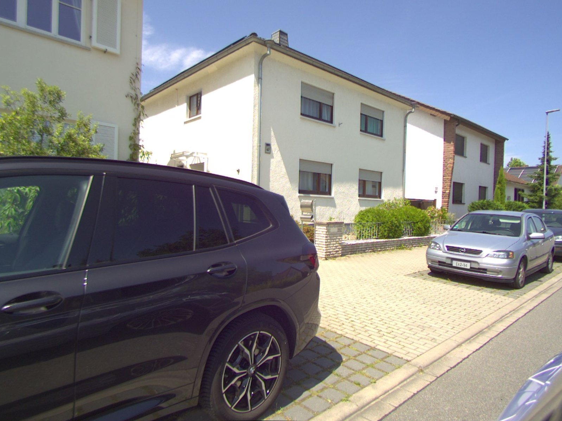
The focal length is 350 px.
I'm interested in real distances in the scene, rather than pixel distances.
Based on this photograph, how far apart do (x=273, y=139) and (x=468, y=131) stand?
17.0 meters

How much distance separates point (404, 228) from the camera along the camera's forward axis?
12.0m

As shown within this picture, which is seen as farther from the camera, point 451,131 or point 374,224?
point 451,131

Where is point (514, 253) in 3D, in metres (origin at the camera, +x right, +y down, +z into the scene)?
(4.31, 0.77, 6.75)

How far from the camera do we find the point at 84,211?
175 cm

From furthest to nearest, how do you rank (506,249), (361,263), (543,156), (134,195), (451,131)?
(543,156) → (451,131) → (361,263) → (506,249) → (134,195)

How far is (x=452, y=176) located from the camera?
68.6 feet

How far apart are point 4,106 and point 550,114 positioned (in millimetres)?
30553

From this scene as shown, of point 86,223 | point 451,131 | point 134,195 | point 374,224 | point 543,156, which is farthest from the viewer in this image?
point 543,156

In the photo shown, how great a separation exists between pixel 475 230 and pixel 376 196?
29.1 ft

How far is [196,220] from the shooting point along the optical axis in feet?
7.26

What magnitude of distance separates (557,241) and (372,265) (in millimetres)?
4367

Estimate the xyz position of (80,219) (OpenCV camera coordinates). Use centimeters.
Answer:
(-103, 5, 173)

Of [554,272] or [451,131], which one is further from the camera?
[451,131]

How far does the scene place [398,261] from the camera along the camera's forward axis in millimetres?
9223

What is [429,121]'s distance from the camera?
2174 cm

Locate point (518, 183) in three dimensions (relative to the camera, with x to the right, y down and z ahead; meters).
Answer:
(20.64, -2.26, 31.69)

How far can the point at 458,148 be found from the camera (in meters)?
23.1

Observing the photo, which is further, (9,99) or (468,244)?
(468,244)

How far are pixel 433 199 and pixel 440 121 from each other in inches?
177

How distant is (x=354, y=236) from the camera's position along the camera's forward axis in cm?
1019

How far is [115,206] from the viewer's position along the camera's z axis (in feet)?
6.05

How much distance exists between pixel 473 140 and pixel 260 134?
60.9ft
